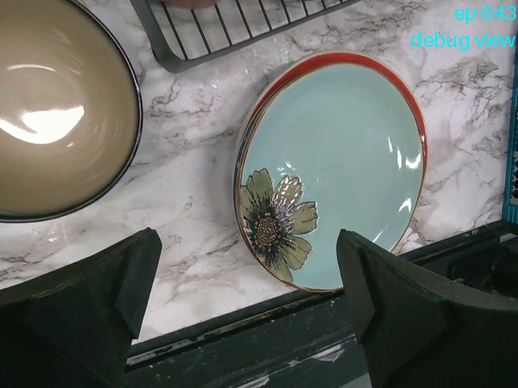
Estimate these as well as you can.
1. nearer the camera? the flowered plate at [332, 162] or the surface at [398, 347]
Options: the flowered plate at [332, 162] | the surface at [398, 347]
the surface at [398, 347]
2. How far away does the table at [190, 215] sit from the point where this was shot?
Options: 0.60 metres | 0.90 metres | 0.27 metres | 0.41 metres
0.27 metres
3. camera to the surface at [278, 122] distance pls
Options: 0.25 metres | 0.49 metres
0.25 metres
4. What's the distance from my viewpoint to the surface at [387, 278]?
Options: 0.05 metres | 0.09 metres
0.09 metres
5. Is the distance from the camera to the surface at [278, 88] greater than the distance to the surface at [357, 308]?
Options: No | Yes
Yes
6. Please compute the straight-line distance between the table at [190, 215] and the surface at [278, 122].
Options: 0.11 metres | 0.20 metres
0.11 metres
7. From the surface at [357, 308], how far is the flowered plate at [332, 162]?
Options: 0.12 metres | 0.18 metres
0.18 metres
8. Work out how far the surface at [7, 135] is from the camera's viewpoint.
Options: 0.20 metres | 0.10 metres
0.20 metres
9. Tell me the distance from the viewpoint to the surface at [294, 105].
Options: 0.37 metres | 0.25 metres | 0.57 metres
0.25 metres
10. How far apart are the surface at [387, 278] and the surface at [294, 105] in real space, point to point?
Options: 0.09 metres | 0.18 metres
0.18 metres
